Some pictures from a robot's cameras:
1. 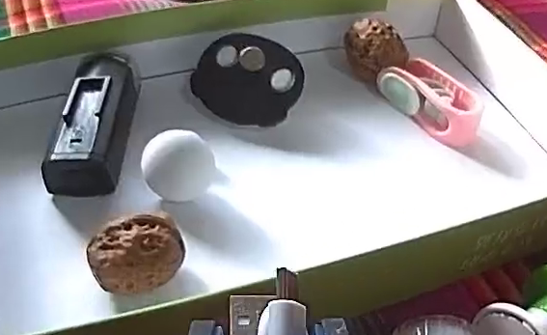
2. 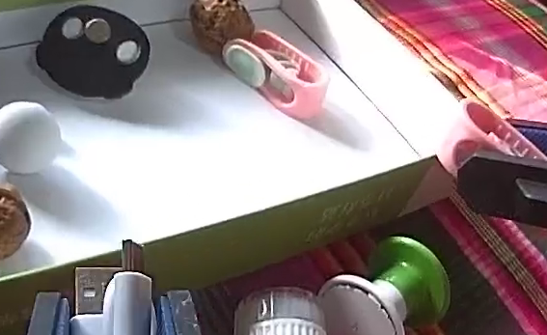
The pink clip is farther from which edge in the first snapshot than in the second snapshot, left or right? Left.
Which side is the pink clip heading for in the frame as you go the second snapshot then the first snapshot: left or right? Right.
